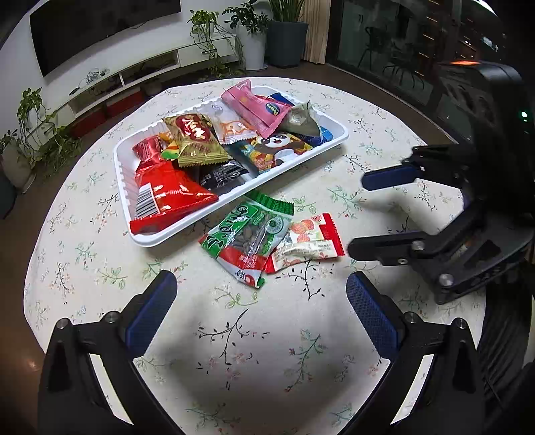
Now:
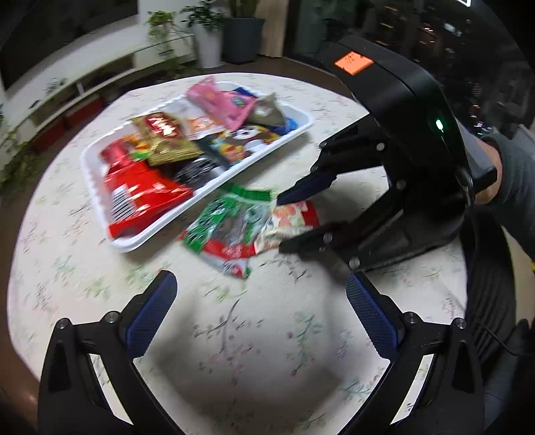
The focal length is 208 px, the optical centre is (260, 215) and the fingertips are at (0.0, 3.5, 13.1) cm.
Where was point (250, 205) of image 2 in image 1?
[274, 216]
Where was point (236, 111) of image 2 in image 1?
[270, 117]
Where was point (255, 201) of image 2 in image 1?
[279, 212]
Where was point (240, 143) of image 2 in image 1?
[271, 151]
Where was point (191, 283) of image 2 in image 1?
[204, 286]
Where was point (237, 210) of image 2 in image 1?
[260, 219]
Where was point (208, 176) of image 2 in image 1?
[235, 182]
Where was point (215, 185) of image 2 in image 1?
[241, 192]
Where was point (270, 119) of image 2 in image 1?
[304, 129]
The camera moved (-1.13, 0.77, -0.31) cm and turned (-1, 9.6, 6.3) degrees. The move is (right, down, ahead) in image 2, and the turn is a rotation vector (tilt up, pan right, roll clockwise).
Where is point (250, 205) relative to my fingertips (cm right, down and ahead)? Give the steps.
In image 1: (274, 216)
Lens distortion: small
Corrected for the turn = (274, 216) rotated by (1, -9.6, -6.3) degrees = (239, 213)
Shift in x = 239 - 250 = -11 px
Pixels from centre = 239 - 260 = -21 px
Depth = (focal length · move right - pixels from centre · move ahead) / shift = (208 · (-1.13) - (-21) · (-0.31)) / (-11) = (-235.04 - 6.51) / (-11) = -241.55 / (-11) = 22.0 cm
Right of the camera = (x - centre x) · depth / focal length = (250 - 260) · 22.0 / 208 = -1.1 cm
Down from the camera = (y - centre y) · depth / focal length = (205 - 215) · 22.0 / 208 = -1.1 cm
Offset = (right, down, depth) - fingertips = (-1.1, -1.1, 22.0) - (0.0, 3.5, 13.1) = (-1.1, -4.6, 8.9) cm
Between the fingers? no
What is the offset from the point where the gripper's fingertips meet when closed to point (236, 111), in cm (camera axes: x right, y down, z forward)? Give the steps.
In image 1: (270, 117)
Lens distortion: too large to triangulate
Estimated depth ≈ 23.8 cm
Right of the camera ≈ -3.0 cm
Down from the camera ≈ -13.1 cm
Offset = (right, down, depth) - fingertips = (-3.0, -13.1, 23.8) - (0.0, 3.5, 13.1) = (-3.0, -16.6, 10.7) cm
Between the fingers? no
